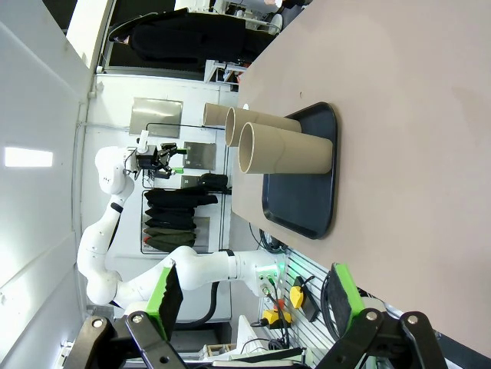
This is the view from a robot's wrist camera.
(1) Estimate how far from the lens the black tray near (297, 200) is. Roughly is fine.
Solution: It's about 0.61 m away.
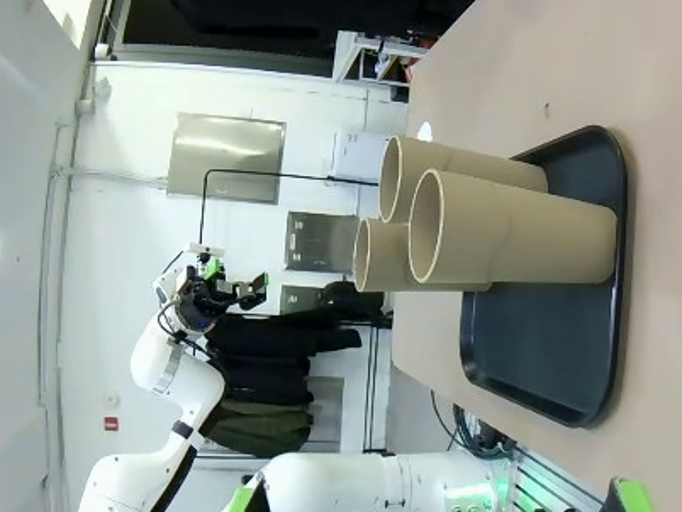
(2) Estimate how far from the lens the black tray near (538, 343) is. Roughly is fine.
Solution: It's about 0.61 m away.
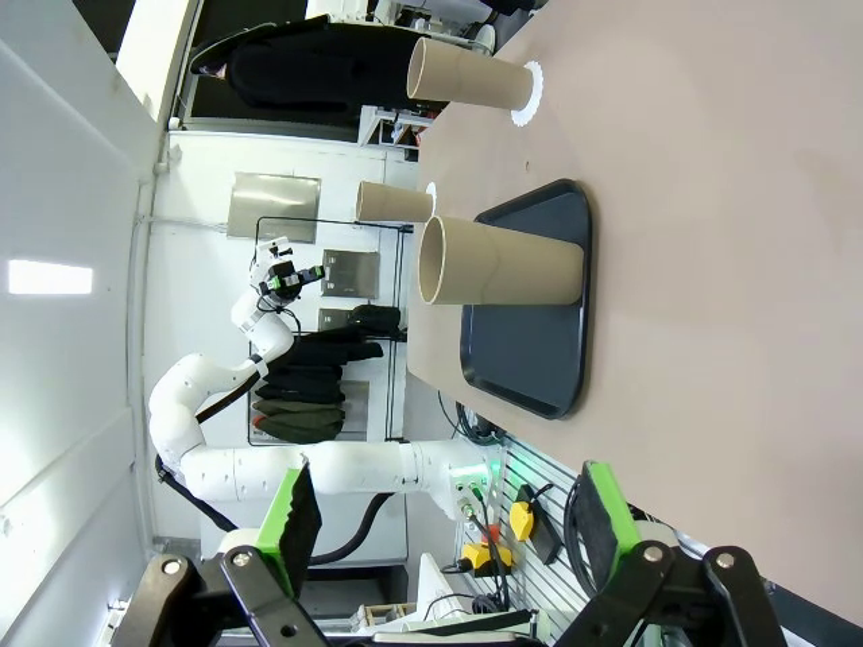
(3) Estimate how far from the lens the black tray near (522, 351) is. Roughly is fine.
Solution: It's about 0.61 m away.
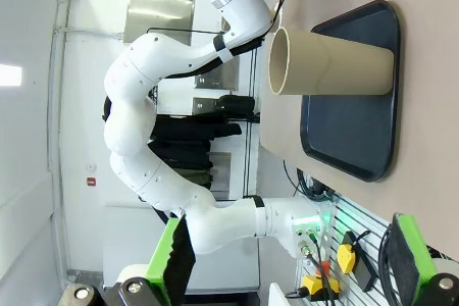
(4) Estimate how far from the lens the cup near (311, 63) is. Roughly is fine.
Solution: It's about 0.43 m away.
